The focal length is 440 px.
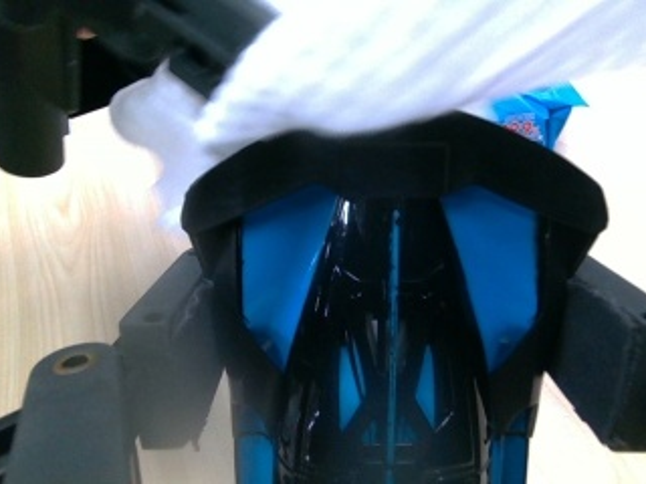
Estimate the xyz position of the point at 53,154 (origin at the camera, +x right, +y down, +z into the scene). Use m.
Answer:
(-0.103, -0.034, 0.171)

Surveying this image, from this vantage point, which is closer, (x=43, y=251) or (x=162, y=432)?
(x=162, y=432)

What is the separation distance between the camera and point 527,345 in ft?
0.250

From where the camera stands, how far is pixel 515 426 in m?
0.078

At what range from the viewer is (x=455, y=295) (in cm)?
7.9

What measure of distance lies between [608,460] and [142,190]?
33.8 centimetres

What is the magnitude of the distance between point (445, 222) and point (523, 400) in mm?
35

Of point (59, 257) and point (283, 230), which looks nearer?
point (283, 230)

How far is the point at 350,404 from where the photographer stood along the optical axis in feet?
0.267

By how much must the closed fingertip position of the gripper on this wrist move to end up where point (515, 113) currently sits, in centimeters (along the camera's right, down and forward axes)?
(10.8, -8.7, 15.8)

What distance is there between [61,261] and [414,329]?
11.77 inches

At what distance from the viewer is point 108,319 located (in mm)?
260

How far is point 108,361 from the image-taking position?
0.209 feet

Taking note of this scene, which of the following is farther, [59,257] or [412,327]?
[59,257]

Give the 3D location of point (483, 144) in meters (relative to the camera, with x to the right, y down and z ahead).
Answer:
(0.026, -0.016, 0.070)

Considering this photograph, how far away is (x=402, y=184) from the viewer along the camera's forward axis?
71 mm

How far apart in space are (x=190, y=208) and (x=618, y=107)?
0.362m

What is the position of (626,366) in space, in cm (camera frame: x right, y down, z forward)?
(4.6, 1.9, 6.5)

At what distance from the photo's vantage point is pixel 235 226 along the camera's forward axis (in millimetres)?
77

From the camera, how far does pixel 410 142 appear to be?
0.070 meters

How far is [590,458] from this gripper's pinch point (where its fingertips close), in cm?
13.2

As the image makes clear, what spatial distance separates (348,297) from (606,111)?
33.9 cm

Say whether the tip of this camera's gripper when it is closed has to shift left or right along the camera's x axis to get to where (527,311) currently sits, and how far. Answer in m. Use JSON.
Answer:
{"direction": "right", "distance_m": 0.023}

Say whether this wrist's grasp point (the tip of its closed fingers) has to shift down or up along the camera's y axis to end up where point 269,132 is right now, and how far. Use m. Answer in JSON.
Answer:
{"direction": "up", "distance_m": 0.025}

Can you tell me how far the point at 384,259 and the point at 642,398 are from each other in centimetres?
4.6
